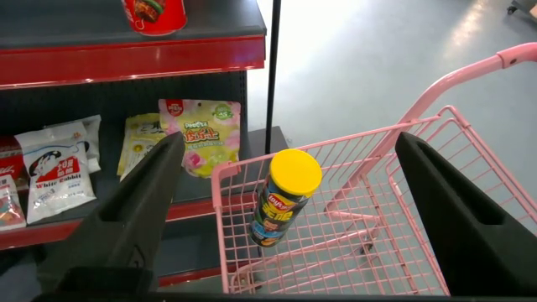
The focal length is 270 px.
- Give your best guess for how wide the yellow plastic lid is. [mm]
= 66
